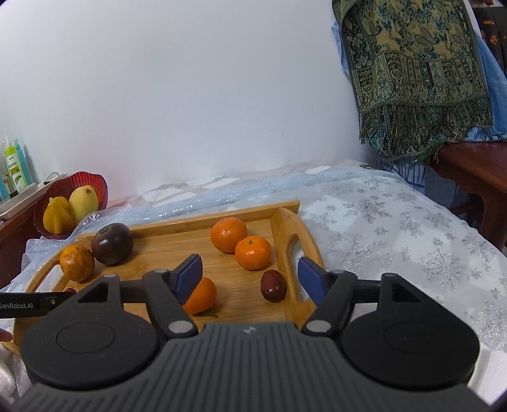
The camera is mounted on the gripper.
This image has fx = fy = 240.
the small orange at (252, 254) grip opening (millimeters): 37
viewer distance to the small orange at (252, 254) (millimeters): 229
